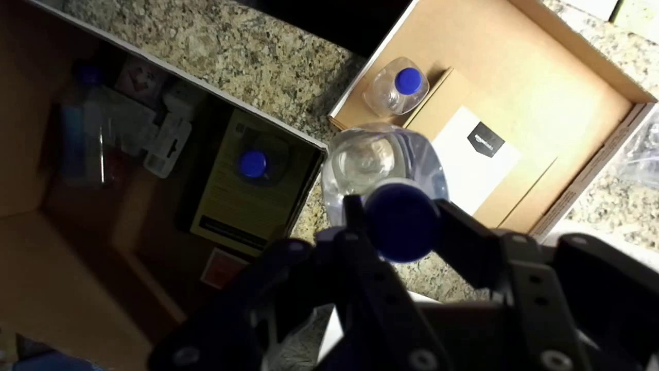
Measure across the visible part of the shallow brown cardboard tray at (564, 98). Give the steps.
Physical size ≈ 40.6 cm
Edges: (392, 29), (592, 179)
Size in pixels = √((592 - 392)² + (179 - 29)²) = 250 px
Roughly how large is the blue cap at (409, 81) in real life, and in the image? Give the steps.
Physical size ≈ 3.0 cm
Edges: (409, 67), (409, 94)
Size in pixels = 94 - 67 = 27 px
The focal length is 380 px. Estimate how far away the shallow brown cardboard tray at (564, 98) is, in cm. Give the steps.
Depth = focal length × physical size / size in pixels = 380 × 40.6 / 250 = 61.7 cm
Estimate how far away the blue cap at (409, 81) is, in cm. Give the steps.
Depth = focal length × physical size / size in pixels = 380 × 3.0 / 27 = 42.2 cm
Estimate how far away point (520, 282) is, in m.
0.095
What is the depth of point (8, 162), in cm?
51.2
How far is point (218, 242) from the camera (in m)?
0.604
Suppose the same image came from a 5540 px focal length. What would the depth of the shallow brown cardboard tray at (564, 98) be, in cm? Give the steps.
Depth = focal length × physical size / size in pixels = 5540 × 40.6 / 250 = 899.7 cm
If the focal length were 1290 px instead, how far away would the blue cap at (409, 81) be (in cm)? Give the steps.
Depth = focal length × physical size / size in pixels = 1290 × 3.0 / 27 = 143.3 cm
